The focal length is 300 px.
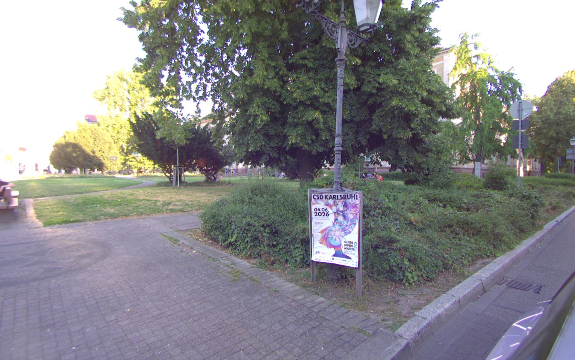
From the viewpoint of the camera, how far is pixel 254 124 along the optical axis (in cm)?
1140

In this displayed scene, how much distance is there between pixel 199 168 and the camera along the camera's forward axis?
24.1 meters

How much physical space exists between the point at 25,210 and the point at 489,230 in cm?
1340

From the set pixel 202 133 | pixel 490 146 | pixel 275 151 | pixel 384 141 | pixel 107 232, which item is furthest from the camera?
pixel 490 146

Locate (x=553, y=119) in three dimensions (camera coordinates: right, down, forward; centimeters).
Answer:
(3319, -674, 3659)

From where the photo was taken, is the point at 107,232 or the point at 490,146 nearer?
the point at 107,232

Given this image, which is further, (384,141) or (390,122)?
(384,141)

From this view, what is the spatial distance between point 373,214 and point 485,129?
35953 mm

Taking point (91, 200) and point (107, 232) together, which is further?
point (91, 200)

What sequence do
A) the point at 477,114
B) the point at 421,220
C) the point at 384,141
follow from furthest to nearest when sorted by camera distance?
the point at 477,114, the point at 384,141, the point at 421,220

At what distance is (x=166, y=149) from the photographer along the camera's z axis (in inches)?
777

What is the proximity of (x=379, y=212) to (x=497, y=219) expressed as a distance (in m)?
2.47

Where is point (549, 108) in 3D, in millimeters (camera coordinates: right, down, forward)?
(32579, -7994, 36378)

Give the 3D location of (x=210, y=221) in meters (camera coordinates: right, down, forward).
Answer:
(-1.44, 0.84, 5.81)

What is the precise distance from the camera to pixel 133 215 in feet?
28.4

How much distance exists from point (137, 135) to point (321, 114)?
15.2 metres

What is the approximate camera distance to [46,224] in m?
7.42

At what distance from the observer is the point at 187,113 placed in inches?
493

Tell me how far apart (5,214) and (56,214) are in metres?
1.08

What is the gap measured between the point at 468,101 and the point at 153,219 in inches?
1603

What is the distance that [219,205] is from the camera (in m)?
6.82

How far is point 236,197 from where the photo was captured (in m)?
5.70

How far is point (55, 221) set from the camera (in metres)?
7.62
